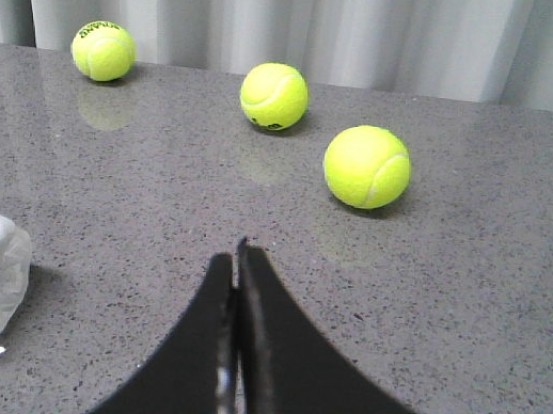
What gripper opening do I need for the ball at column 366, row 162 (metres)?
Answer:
~0.065 metres
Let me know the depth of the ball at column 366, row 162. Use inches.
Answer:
~15.6 inches
